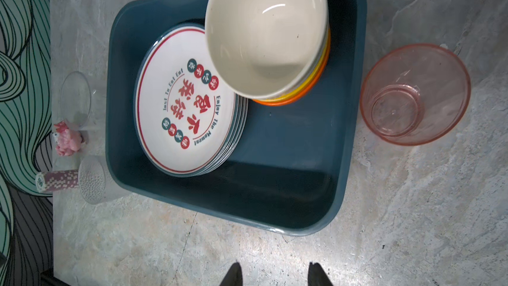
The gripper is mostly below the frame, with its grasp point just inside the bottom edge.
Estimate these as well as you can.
(1) Determine the axial distance between the fingertips and the cream bowl at pixel (265, 23). Tell me briefly.
Solution: Looks like 19.2 cm.
(2) Determine the axial distance between the fingertips and the dark teal plastic bin at pixel (277, 189). Tell me briefly.
Solution: Looks like 16.9 cm.
(3) What translation, sideways and vertical only, points the jaws at the cream bowl at pixel (265, 23)? Reply in plain English.
Solution: 0.7 cm to the left and 11.4 cm up in the gripper's own frame.
